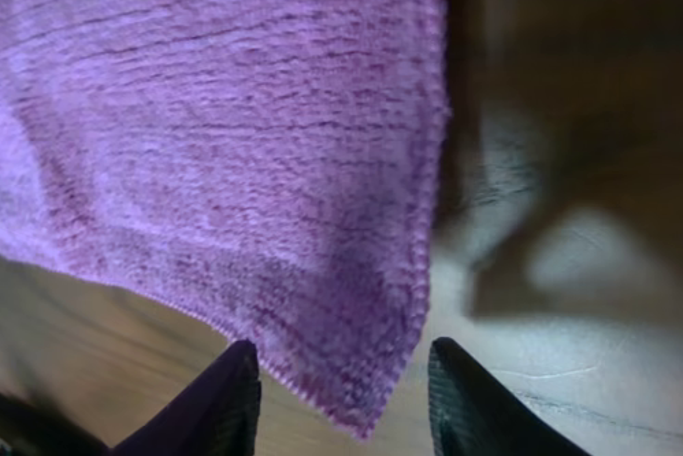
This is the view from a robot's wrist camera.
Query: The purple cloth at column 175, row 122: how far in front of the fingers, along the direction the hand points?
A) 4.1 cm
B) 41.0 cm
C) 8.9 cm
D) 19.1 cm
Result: A) 4.1 cm
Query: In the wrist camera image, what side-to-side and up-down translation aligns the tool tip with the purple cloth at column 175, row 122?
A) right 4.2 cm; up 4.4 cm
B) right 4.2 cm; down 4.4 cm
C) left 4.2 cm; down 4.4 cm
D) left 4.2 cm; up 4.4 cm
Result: D) left 4.2 cm; up 4.4 cm
